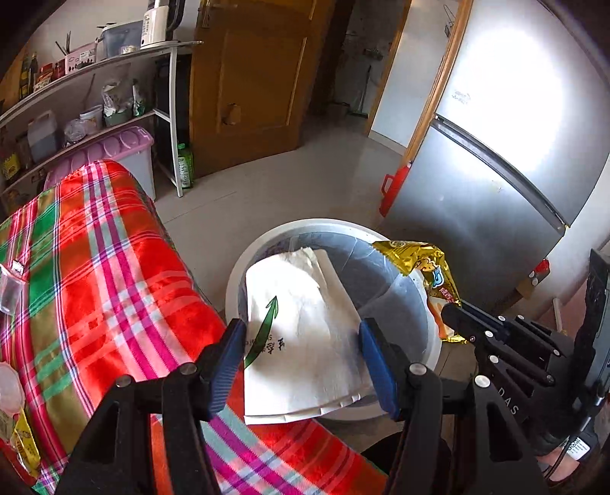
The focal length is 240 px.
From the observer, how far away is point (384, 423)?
514mm

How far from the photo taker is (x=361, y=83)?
2628 mm

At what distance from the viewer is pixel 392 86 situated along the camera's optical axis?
1673 millimetres

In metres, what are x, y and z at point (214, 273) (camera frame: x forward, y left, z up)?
(0.785, 0.307, -0.041)

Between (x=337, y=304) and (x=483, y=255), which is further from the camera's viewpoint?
(x=483, y=255)

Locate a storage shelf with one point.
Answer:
(88, 99)

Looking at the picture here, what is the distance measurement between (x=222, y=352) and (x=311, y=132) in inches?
85.05

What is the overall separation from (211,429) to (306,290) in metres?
0.099

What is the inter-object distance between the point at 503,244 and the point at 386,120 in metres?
2.070

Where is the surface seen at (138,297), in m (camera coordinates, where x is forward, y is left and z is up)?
(0.141, 0.120, -0.026)

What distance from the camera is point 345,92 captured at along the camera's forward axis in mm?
2548

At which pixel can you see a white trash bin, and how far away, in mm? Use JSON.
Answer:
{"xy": [236, 274], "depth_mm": 231}

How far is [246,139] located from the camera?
1166 millimetres

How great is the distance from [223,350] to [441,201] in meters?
0.657

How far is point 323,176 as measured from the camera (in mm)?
1360

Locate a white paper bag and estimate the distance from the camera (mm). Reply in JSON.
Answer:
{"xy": [297, 335], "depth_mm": 102}

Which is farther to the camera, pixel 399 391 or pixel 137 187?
pixel 137 187

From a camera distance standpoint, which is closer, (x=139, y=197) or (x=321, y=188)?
(x=139, y=197)

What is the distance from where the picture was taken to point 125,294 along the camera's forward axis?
5.48 inches

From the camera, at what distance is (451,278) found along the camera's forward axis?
0.515 feet
